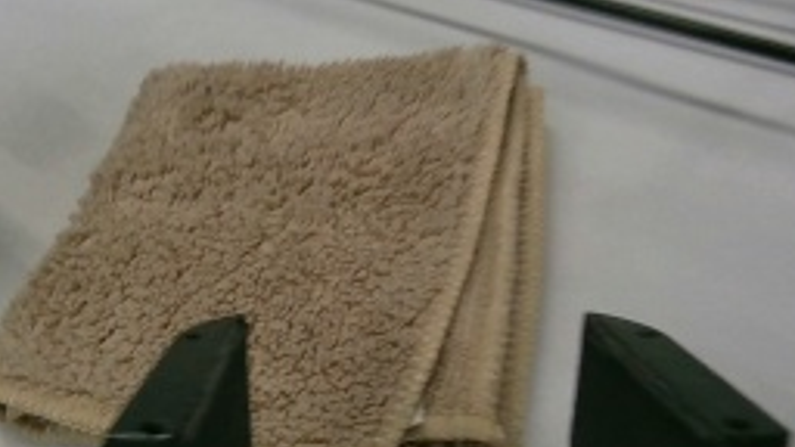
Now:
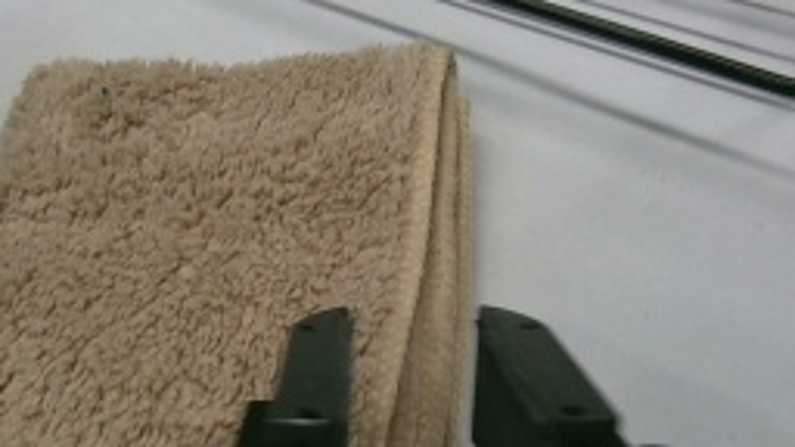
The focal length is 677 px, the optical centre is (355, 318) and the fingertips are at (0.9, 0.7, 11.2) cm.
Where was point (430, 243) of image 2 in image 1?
[484, 230]
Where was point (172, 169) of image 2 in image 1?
[261, 158]
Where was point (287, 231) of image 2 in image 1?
[358, 218]
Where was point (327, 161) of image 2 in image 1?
[399, 159]
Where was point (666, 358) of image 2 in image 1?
[734, 315]
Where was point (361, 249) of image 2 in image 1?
[422, 238]
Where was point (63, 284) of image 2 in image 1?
[161, 257]
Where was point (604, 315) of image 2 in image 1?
[673, 277]
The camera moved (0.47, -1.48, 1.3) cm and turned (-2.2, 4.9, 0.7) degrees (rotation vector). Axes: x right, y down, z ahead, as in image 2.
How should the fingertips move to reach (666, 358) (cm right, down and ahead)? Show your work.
Same point in image 1: (734, 315)
Lens distortion: small
Corrected for the turn = (734, 315) rotated by (2.2, -4.9, -0.7) degrees = (661, 286)
Shift in y = 286 − 358 = -72 px
Pixels from centre = 286 − 318 = -32 px
Depth = (focal length × move down − pixels from centre × move ahead) ÷ shift = (677 × (-1.48) − (-32) × 1.3) ÷ (-72) = (-1001.96 − (-41.6)) ÷ (-72) = -960.36 ÷ (-72) = 13.3 cm
Right of the camera = (x − centre x) × depth ÷ focal length = (666 − 355) × 13.3 ÷ 677 = 6.1 cm
Down from the camera = (y − centre y) × depth ÷ focal length = (358 − 318) × 13.3 ÷ 677 = 0.8 cm
Offset = (right, down, depth) − fingertips = (6.1, 0.8, 13.3) − (0.9, 0.7, 11.2) = (5.2, 0.1, 2.1) cm
Would closing now pinch that exact spot? no
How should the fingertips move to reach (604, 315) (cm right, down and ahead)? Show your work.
Same point in image 1: (673, 277)
Lens distortion: small
Corrected for the turn = (673, 277) rotated by (2.2, -4.9, -0.7) degrees = (605, 249)
Shift in y = 249 − 315 = -66 px
Pixels from centre = 249 − 318 = -69 px
Depth = (focal length × move down − pixels from centre × move ahead) ÷ shift = (677 × (-1.48) − (-69) × 1.3) ÷ (-66) = (-1001.96 − (-89.7)) ÷ (-66) = -912.26 ÷ (-66) = 13.8 cm
Right of the camera = (x − centre x) × depth ÷ focal length = (604 − 355) × 13.8 ÷ 677 = 5.1 cm
Down from the camera = (y − centre y) × depth ÷ focal length = (315 − 318) × 13.8 ÷ 677 = -0.1 cm
Offset = (right, down, depth) − fingertips = (5.1, -0.1, 13.8) − (0.9, 0.7, 11.2) = (4.2, -0.8, 2.6) cm
Would closing now pinch that exact spot? no
